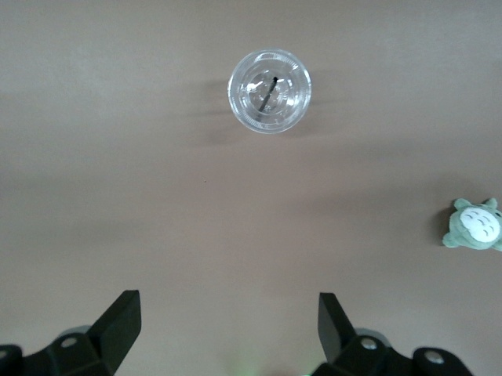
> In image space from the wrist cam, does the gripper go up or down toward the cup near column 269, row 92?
Up.
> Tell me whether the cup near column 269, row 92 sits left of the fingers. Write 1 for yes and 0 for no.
0
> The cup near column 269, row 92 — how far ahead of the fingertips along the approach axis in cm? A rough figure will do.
Approx. 22 centimetres.
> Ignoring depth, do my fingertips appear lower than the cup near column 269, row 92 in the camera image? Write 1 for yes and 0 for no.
1.
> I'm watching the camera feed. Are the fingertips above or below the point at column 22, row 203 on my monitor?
Below.
